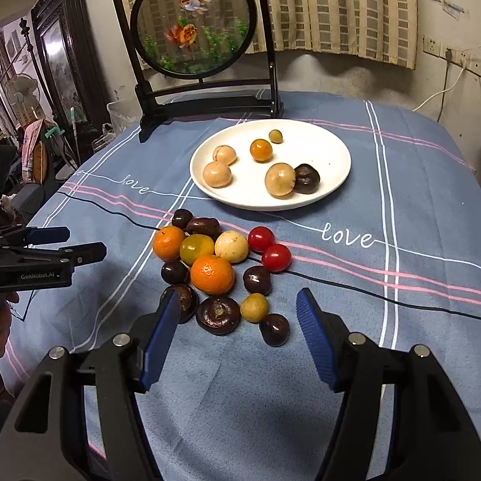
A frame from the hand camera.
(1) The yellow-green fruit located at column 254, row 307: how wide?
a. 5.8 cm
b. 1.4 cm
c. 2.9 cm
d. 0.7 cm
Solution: c.
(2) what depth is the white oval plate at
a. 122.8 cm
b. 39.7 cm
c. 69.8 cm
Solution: b.
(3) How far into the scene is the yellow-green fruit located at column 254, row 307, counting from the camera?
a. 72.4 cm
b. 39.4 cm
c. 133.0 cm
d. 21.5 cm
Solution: d.
